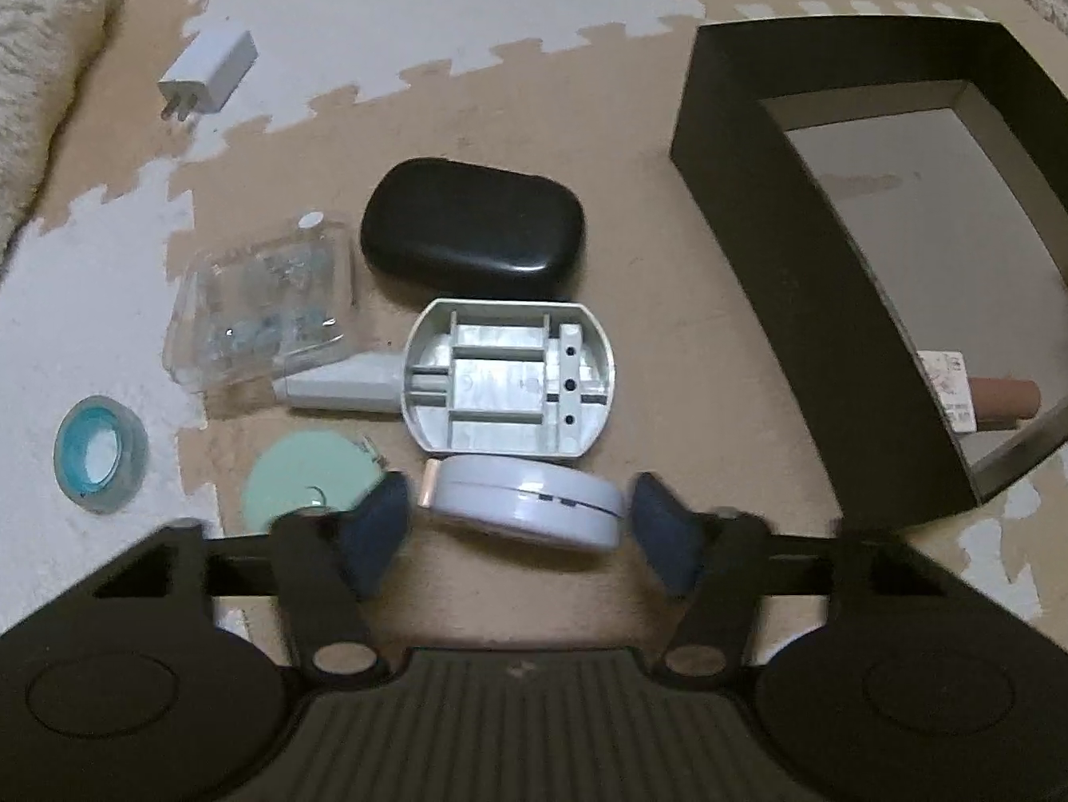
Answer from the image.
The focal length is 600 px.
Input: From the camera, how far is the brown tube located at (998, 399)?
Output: 17.2 cm.
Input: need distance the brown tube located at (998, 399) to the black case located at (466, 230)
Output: 20.9 cm.
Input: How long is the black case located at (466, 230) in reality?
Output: 7.5 cm.
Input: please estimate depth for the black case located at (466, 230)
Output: 19.4 cm.
